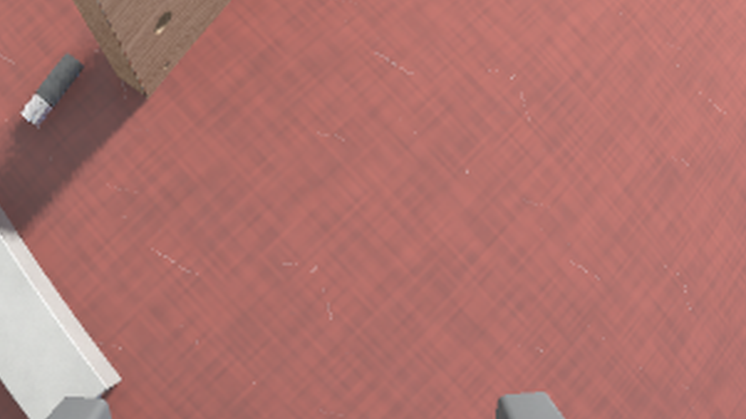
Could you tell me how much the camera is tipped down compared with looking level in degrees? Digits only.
77
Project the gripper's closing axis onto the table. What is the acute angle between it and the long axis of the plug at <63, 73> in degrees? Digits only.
54
